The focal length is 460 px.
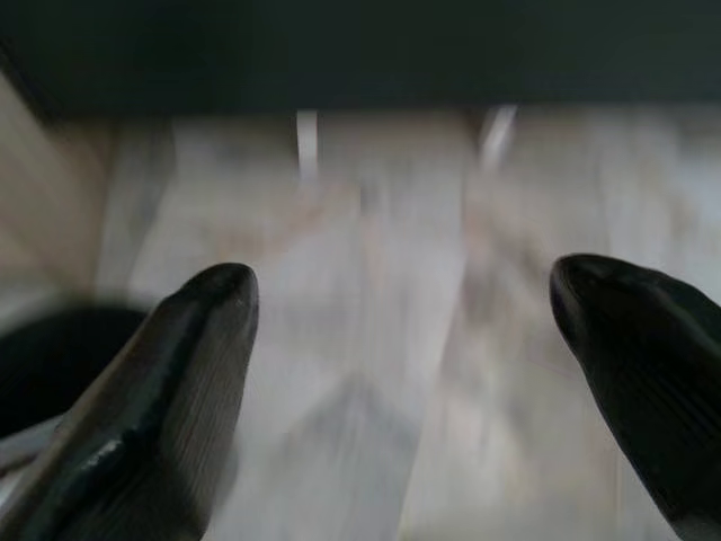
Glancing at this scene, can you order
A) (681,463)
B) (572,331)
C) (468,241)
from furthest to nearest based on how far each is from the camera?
(468,241)
(572,331)
(681,463)

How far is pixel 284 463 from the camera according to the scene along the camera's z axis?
2.130 feet

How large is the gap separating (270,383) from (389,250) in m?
0.31

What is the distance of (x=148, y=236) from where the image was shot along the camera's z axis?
0.81 metres

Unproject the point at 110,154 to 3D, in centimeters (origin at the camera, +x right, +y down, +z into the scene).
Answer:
(-47.2, -20.6, 86.6)

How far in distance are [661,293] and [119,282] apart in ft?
2.79

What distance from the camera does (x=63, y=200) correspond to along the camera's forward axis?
0.74m

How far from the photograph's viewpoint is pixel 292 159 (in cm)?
89.5

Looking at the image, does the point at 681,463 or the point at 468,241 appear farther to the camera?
the point at 468,241

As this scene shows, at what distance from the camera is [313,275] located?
0.80 m

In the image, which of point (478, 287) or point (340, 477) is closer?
point (340, 477)

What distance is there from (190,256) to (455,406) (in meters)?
0.51

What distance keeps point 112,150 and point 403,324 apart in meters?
0.64

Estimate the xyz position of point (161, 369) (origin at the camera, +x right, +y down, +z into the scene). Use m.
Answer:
(-0.026, 0.014, 0.060)

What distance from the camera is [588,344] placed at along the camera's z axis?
8.7cm

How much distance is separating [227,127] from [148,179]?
0.18m

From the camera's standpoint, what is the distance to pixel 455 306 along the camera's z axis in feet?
2.61

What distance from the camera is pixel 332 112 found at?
0.73m

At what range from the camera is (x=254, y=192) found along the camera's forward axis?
0.86m

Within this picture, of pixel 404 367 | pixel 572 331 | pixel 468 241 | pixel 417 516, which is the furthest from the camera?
pixel 468 241

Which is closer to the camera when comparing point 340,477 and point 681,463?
point 681,463

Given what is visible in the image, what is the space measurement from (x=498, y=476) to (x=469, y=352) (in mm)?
190

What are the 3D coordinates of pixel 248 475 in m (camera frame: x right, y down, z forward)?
(-0.155, 0.296, 0.636)
